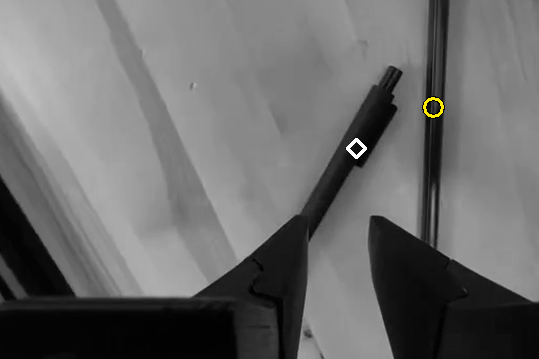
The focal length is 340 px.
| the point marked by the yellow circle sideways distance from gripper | 4 cm to the right |
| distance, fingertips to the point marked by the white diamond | 4 cm |
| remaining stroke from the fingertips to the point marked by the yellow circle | 4 cm |
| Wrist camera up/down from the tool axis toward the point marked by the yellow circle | up |
